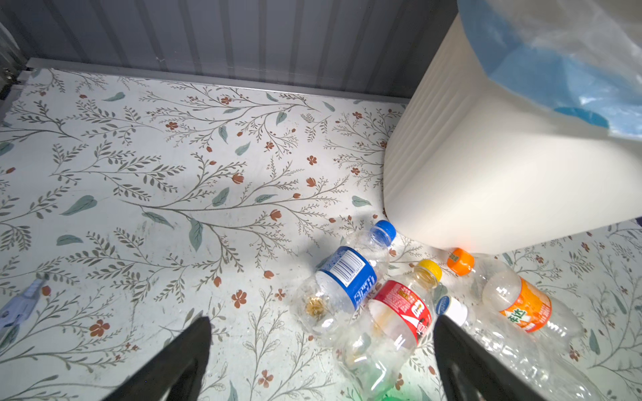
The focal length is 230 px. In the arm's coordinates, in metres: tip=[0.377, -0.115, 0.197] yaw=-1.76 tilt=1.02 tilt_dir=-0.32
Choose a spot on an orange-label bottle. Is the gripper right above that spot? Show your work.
Orange-label bottle: at (529, 312)
Where the gripper would land: (284, 340)
Error right in the image ≈ 0.286 m
Error up in the image ≈ 0.023 m
Image right, in the arm's axes = (cos(yaw), sin(yaw)) = (cos(-1.76), sin(-1.76)) = (-0.188, -0.982)
Image up, in the arm's axes = (-sin(yaw), cos(yaw)) = (0.982, -0.188)
Move = error right × image right + error up × image up = 0.286 × (-0.188, -0.982) + 0.023 × (0.982, -0.188) = (-0.031, -0.285) m
Target = tip + move = (0.377, -0.115) + (-0.031, -0.285) = (0.346, -0.400) m
Length of the move = √((-0.031)² + (-0.285)²) = 0.287 m
Lined up (within 0.02 m)? 0.287 ≥ 0.02, so no
